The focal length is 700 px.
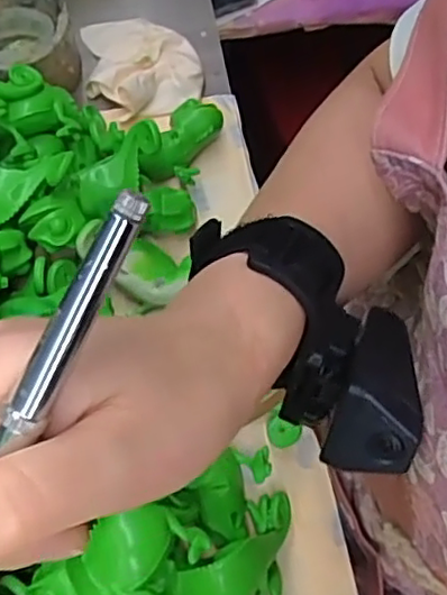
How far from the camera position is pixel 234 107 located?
0.542 m

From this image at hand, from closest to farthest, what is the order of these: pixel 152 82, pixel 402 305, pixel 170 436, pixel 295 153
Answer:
pixel 170 436 → pixel 295 153 → pixel 402 305 → pixel 152 82

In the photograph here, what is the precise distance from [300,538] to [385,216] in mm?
229

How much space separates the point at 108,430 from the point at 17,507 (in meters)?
0.027

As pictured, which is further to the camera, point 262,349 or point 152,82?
point 152,82

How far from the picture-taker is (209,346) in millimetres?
207

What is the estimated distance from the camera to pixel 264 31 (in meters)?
0.653

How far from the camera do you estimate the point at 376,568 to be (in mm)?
440

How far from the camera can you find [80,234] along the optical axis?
1.405ft

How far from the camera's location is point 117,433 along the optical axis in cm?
17.4

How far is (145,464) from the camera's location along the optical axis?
6.98 inches

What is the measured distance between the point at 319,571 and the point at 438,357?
0.233 m

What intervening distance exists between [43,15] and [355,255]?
370mm

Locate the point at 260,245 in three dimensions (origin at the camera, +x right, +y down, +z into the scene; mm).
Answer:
(13, -19, 245)

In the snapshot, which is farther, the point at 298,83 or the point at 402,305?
the point at 298,83

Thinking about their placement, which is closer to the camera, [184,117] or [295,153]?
[295,153]

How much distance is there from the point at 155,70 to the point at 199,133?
0.263 feet

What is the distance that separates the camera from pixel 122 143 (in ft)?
1.456

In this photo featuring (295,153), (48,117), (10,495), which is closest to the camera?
(10,495)

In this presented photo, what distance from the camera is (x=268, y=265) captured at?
0.235m

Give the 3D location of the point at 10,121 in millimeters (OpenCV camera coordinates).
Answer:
(-140, -116, 456)

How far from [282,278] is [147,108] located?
1.134 feet

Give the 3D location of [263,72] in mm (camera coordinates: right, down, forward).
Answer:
(39, -222, 664)
